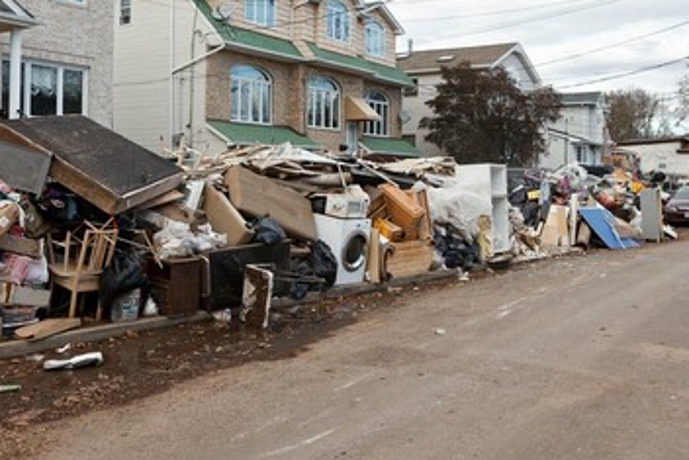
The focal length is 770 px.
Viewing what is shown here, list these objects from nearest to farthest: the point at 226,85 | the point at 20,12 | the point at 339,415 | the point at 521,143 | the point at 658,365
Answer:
the point at 339,415 → the point at 658,365 → the point at 20,12 → the point at 226,85 → the point at 521,143

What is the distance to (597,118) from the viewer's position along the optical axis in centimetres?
5739

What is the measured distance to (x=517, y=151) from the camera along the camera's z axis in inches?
1337

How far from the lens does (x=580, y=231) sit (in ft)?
62.9

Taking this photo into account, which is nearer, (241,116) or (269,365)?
(269,365)

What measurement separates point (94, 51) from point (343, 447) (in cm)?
1755

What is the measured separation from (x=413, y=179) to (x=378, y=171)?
2.54 ft

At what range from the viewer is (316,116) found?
96.6ft

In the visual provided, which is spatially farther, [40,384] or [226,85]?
[226,85]

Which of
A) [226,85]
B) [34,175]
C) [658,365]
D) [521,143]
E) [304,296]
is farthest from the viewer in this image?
[521,143]

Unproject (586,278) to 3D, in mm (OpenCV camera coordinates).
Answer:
(4098, 812, 13225)

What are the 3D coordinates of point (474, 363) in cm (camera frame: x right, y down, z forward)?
(119, 120, 716)

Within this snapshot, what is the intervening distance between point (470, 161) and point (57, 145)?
2570 cm

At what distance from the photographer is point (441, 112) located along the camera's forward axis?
34218 millimetres

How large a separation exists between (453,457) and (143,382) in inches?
119

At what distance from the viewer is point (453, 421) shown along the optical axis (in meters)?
5.48

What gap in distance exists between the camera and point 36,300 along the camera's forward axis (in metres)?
8.06

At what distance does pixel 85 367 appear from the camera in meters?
7.11

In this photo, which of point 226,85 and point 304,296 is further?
point 226,85

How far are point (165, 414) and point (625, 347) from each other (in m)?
4.62

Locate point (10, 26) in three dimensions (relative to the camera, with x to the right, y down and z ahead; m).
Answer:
(-7.30, -4.45, 16.40)

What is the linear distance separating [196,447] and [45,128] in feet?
19.4

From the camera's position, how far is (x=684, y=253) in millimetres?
17503
